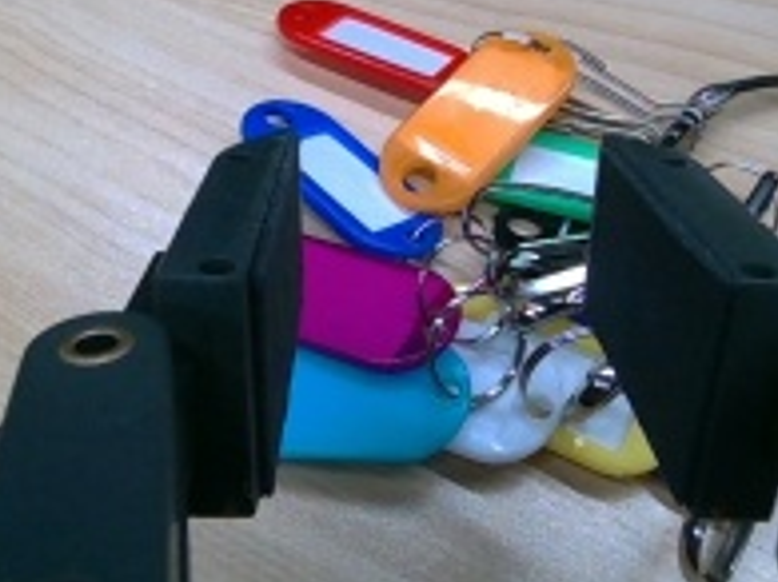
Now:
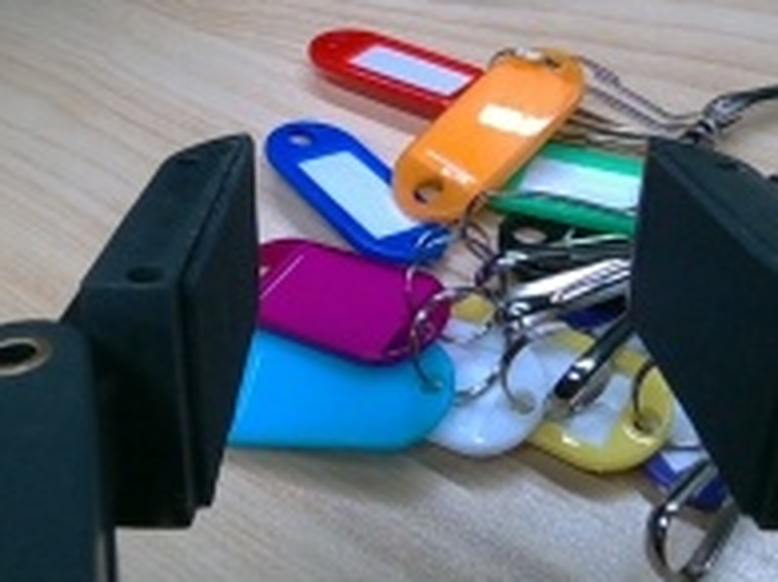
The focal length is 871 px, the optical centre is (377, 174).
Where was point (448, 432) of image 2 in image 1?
[466, 440]
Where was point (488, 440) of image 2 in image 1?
[507, 448]
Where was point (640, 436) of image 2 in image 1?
hidden
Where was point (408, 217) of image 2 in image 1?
[401, 207]
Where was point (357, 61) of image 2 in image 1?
[329, 35]
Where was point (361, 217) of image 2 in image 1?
[351, 207]
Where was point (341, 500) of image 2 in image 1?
[351, 513]
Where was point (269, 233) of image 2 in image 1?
hidden
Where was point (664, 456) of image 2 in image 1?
hidden
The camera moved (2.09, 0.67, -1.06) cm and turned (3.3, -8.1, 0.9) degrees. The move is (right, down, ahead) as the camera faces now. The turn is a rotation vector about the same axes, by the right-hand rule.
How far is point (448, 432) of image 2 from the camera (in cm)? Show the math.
In image 1: (466, 440)
Lens distortion: small
With the camera's turn undone = (466, 440) rotated by (-3.3, 8.1, -0.9) degrees = (601, 501)
Parallax in x = 601 - 448 = 153 px
Pixels from centre = 601 - 377 = 224 px
Depth = (focal length × move right - pixels from centre × move ahead) / parallax = (871 × 2.09 - 224 × (-1.06)) / 153 = (1820.39 - (-237.44)) / 153 = 2057.83 / 153 = 13.4 cm
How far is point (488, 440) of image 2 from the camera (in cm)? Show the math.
In image 1: (507, 448)
Lens distortion: small
With the camera's turn undone = (507, 448) rotated by (-3.3, 8.1, -0.9) degrees = (646, 511)
Parallax in x = 646 - 488 = 158 px
Pixels from centre = 646 - 377 = 269 px
Depth = (focal length × move right - pixels from centre × move ahead) / parallax = (871 × 2.09 - 269 × (-1.06)) / 158 = (1820.39 - (-285.14)) / 158 = 2105.53 / 158 = 13.3 cm
